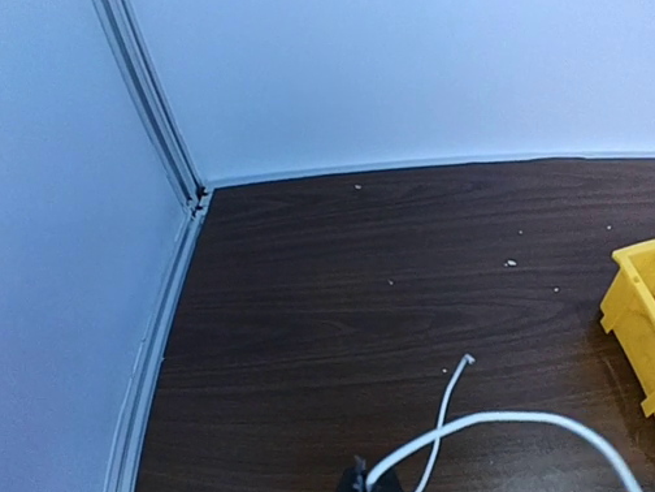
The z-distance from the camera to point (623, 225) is 427 millimeters.
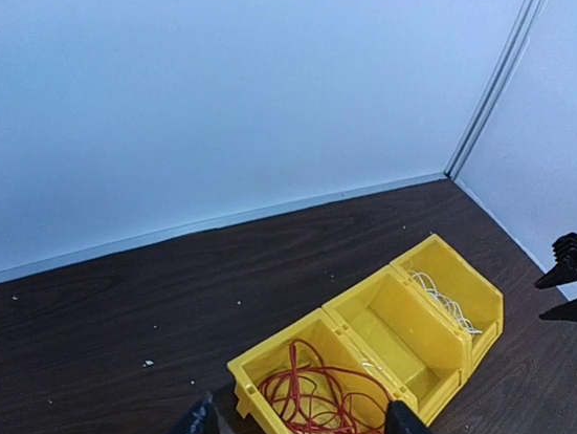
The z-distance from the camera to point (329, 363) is 362 millimeters.
